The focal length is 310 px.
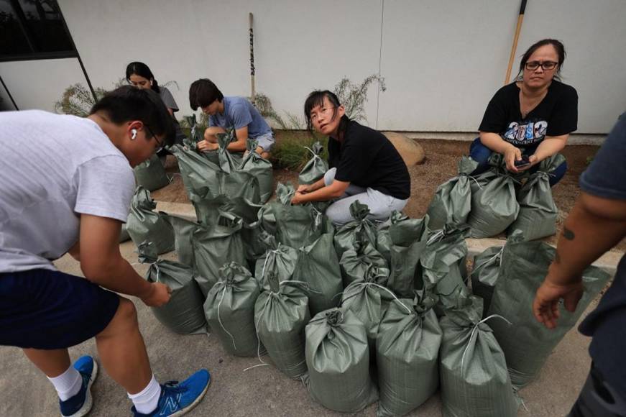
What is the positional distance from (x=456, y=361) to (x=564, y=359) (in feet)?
2.76

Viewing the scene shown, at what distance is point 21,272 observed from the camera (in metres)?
0.98

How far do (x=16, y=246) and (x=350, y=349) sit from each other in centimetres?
122

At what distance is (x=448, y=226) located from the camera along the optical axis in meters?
1.60

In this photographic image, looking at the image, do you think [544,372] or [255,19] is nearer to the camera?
[544,372]

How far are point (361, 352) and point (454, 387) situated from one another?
1.28 feet

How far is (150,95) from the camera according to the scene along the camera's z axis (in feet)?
3.89

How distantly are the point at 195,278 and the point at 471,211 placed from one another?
6.48ft

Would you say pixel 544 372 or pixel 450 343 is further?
pixel 544 372

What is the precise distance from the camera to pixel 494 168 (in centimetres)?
228

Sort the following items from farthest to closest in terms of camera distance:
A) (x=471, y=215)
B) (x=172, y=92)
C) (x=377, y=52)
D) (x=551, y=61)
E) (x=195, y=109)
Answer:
(x=172, y=92)
(x=377, y=52)
(x=195, y=109)
(x=471, y=215)
(x=551, y=61)

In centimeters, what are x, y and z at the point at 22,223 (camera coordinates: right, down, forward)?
(-90, 5, 97)

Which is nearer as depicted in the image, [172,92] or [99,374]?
[99,374]

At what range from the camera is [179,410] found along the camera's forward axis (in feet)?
4.90

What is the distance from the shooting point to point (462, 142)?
14.4 feet

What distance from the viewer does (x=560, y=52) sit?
194 centimetres

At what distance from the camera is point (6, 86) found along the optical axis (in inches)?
250

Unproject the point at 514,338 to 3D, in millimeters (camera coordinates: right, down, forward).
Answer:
(873, 561, 1353)

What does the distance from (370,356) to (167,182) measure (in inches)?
124

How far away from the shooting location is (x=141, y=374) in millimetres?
1361

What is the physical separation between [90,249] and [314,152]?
6.29ft

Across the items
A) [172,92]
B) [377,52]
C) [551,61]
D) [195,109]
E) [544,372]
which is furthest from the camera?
[172,92]

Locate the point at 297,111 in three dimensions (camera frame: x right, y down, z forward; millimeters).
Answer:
(-239, -1532, 4957)
